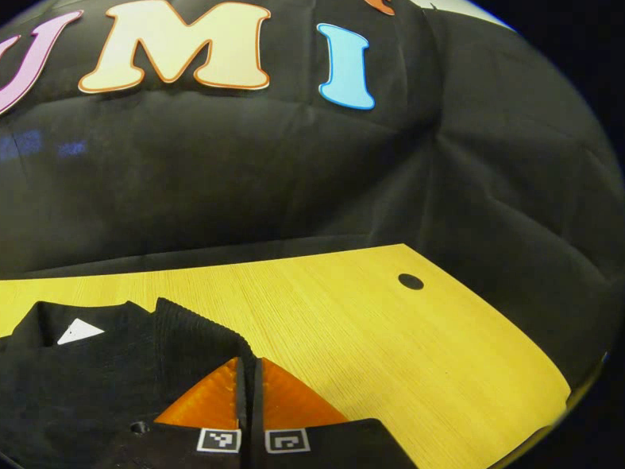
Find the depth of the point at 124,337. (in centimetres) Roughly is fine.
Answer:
about 19 cm
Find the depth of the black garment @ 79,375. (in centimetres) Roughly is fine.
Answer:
about 12 cm
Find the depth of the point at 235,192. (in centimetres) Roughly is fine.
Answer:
about 42 cm
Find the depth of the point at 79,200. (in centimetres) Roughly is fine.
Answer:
about 28 cm
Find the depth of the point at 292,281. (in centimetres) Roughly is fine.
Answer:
about 38 cm
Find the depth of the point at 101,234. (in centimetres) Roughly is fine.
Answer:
about 32 cm
